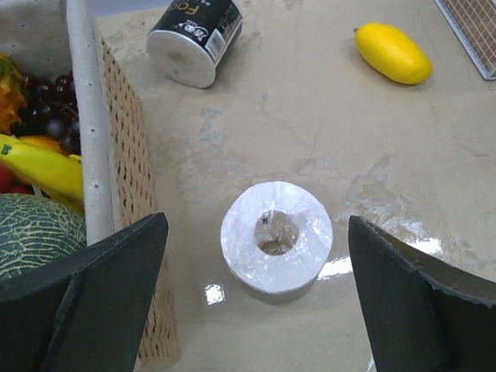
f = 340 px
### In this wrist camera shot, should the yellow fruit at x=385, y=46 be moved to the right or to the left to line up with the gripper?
left

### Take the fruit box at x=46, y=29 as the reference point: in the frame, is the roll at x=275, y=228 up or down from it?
down

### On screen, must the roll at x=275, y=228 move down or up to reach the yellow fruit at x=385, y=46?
up

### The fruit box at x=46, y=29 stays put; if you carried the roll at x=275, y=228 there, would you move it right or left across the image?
left

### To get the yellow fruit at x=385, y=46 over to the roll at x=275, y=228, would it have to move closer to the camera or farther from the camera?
closer

